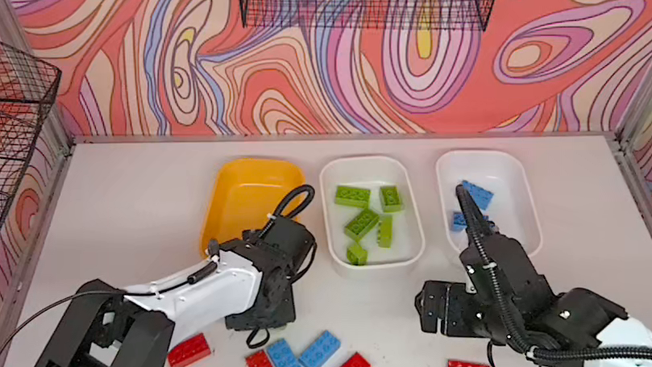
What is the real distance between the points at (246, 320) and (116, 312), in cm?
34.0
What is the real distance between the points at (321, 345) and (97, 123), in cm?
69.9
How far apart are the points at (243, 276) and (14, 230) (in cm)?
65.2
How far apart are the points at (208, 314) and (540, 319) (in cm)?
33.6
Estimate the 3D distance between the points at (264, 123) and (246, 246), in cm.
59.2
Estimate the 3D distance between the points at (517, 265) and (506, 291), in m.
0.033
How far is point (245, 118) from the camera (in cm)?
125.7
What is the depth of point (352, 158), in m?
1.124
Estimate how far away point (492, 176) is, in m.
1.153
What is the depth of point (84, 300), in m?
0.507
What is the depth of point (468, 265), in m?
0.651
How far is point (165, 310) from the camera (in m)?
0.524
